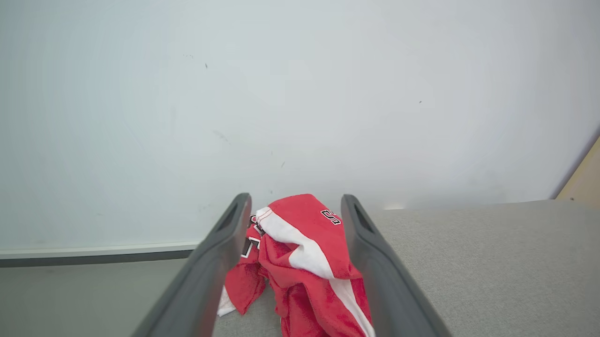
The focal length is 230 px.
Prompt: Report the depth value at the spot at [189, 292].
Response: 6.1 centimeters

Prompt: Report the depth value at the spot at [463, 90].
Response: 56.6 centimeters

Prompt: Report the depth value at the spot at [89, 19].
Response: 42.4 centimeters

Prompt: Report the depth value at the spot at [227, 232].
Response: 8.3 centimeters

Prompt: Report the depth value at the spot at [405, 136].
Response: 61.6 centimeters

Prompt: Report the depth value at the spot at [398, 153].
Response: 63.8 centimeters

